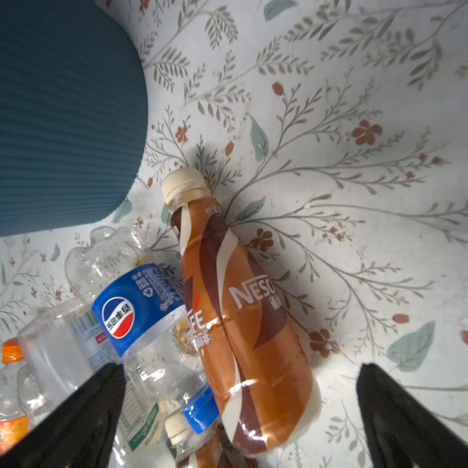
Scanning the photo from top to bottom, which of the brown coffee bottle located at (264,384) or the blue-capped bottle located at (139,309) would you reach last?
The brown coffee bottle.
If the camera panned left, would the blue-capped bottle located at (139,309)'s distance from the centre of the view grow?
No.
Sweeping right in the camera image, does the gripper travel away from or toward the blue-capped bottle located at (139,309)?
Away from.
